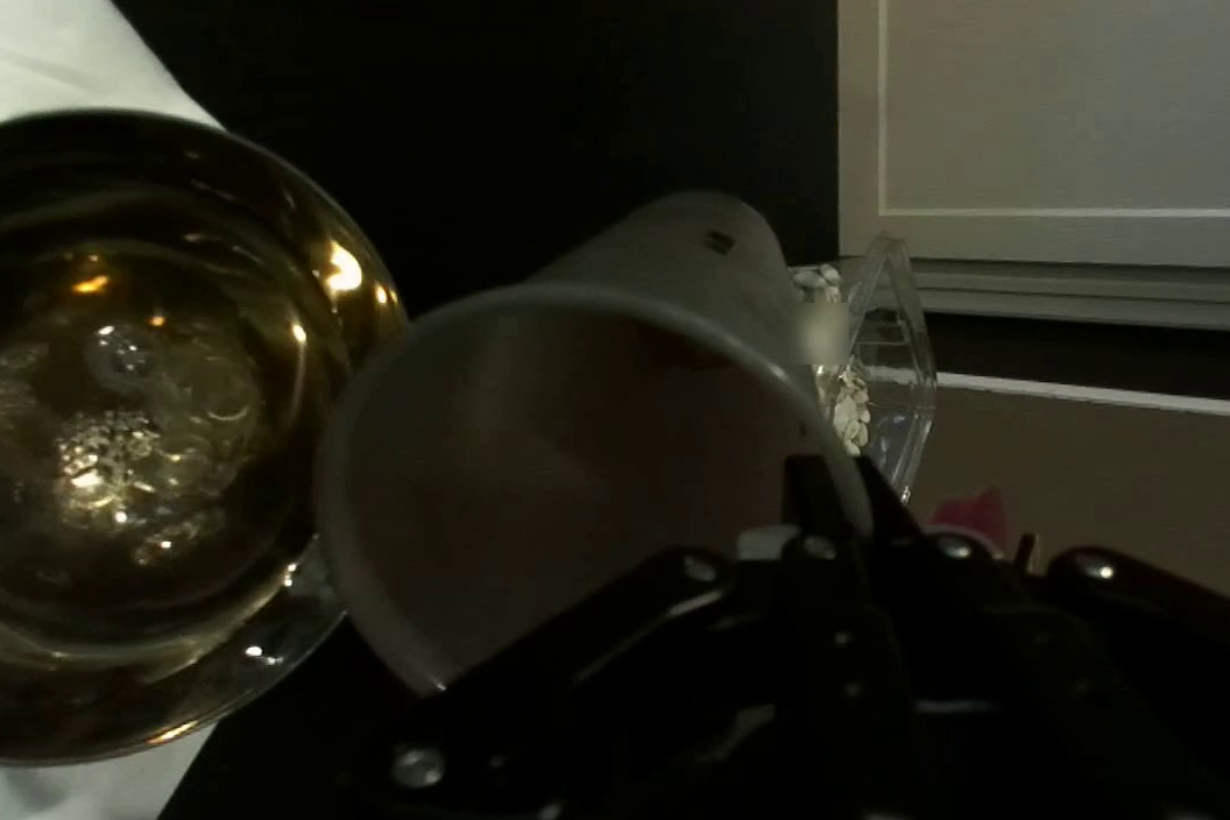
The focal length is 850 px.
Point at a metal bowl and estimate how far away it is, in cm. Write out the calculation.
Pixel: (161, 304)
Edges: (163, 118), (163, 742)
Size in pixels = 742 - 118 = 624 px
Actual size ≈ 12.3 cm
Distance from the camera = focal length × actual size / size in pixels = 850 × 12.3 / 624 = 16.8 cm
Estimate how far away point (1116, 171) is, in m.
1.70
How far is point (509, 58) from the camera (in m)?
0.30
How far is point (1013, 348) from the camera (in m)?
1.96
